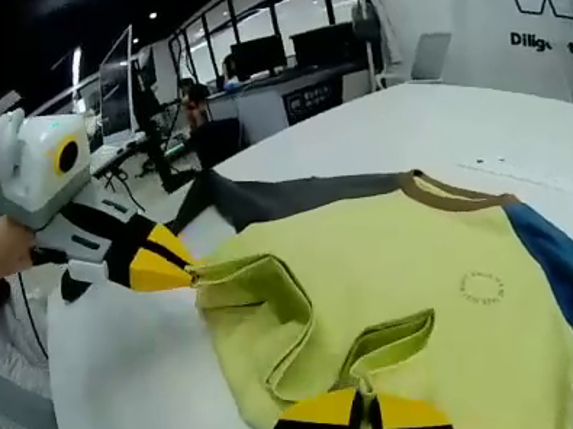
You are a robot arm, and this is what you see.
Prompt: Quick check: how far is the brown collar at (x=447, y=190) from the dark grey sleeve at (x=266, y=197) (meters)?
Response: Approximately 0.227 meters

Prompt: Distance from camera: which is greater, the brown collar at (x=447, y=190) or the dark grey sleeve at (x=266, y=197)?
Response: The dark grey sleeve

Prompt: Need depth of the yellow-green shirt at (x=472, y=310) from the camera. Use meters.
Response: Approximately 0.174 meters

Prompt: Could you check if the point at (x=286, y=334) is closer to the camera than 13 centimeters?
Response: No

